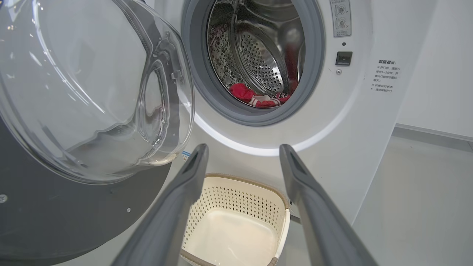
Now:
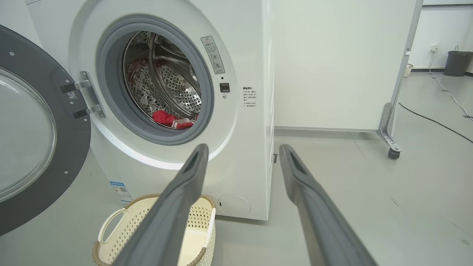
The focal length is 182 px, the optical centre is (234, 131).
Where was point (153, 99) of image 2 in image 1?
[229, 69]
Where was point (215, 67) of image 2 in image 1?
[338, 27]
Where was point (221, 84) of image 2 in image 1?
[339, 53]
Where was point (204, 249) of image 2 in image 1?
[275, 259]
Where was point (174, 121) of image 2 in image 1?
[254, 97]
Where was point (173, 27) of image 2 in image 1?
out of view
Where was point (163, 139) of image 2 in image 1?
[241, 117]
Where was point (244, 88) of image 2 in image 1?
[380, 62]
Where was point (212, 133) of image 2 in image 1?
[305, 119]
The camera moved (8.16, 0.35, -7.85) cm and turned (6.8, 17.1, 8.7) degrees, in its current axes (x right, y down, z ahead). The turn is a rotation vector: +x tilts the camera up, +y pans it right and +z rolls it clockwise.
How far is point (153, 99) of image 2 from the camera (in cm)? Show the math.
Match in image 1: (229, 69)
Lens distortion: small
With the camera's turn undone = (229, 69) rotated by (-6.8, -17.1, -8.7) degrees = (166, 95)
Parallax in x = 166 − 153 = 13 px
Pixels from centre = 166 − 234 = -68 px
Depth = (focal length × move right − pixels from centre × move ahead) ÷ parallax = (182 × 8.16 − (-68) × (-7.85)) ÷ 13 = (1485.12 − 533.8) ÷ 13 = 951.32 ÷ 13 = 73.2 cm
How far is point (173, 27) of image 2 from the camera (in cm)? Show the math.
Match in image 1: out of view, so can't triangulate
Depth by eye ≈ 35.7 cm
